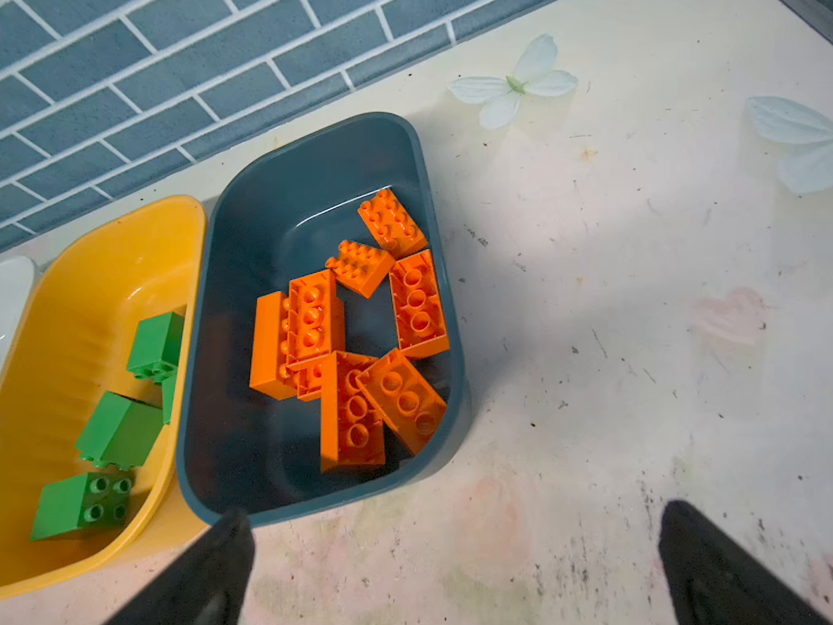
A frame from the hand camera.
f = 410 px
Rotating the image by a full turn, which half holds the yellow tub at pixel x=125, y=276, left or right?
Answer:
left
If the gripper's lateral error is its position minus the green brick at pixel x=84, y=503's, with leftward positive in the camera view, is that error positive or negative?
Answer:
negative
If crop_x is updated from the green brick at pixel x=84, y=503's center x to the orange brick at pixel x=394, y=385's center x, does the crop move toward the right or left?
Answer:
right
